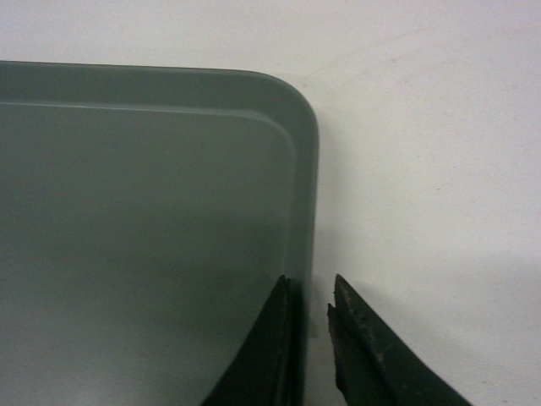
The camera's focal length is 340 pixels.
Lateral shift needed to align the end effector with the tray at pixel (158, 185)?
left 56 millimetres

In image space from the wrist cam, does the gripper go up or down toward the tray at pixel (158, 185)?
up

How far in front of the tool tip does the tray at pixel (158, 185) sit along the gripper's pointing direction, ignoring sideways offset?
around 43 millimetres

